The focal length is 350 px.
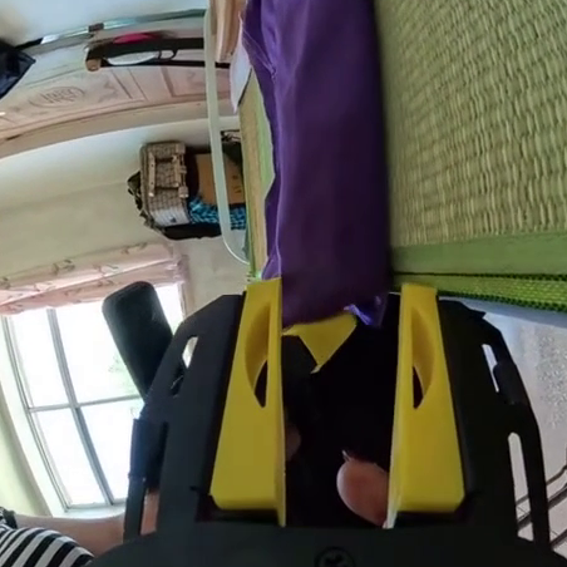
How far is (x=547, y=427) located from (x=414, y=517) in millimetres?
1073

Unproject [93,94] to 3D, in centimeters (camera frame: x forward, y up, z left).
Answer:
(190.0, 116.7, 122.6)

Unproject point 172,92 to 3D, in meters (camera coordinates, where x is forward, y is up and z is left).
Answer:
(2.156, 1.274, 0.781)

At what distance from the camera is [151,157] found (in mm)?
2707

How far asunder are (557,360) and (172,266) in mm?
3533

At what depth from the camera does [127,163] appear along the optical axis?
122.37 inches

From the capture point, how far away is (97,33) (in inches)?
50.16

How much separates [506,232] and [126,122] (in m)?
2.830

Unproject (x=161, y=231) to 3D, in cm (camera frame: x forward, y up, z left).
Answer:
(333.4, 50.2, 119.2)

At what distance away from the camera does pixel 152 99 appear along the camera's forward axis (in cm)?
222.2

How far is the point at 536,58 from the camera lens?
0.321 feet

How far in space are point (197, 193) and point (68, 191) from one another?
5.602 feet

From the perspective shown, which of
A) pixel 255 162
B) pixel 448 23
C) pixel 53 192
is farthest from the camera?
pixel 53 192

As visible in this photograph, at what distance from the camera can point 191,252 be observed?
3745mm

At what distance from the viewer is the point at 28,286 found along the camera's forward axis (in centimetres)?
340.4

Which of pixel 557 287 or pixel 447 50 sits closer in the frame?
pixel 557 287

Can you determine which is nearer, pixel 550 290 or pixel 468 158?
pixel 550 290

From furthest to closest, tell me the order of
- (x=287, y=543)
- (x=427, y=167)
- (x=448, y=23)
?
1. (x=427, y=167)
2. (x=448, y=23)
3. (x=287, y=543)

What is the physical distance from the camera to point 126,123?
2371 mm

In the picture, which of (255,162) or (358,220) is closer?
(358,220)

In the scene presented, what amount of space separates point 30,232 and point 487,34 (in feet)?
14.468

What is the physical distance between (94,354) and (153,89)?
3.042 m

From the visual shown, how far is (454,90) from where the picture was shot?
0.500ft
